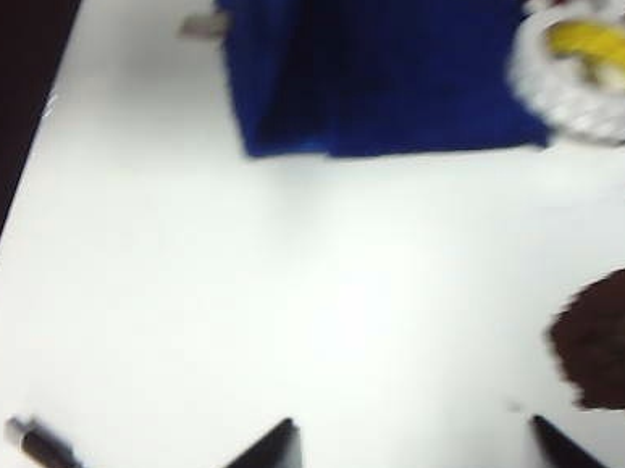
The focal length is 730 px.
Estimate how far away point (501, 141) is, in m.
0.48
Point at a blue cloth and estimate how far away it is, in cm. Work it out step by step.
Location: (349, 63)
Opposite edges: (227, 68), (505, 56)
Apparent span = √((505 - 227)² + (68 - 56)²) = 278 px
Real span ≈ 20.0 cm
Depth = focal length × real span / apparent span = 730 × 20.0 / 278 = 52.5 cm
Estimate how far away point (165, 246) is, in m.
0.43
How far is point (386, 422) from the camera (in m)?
0.36
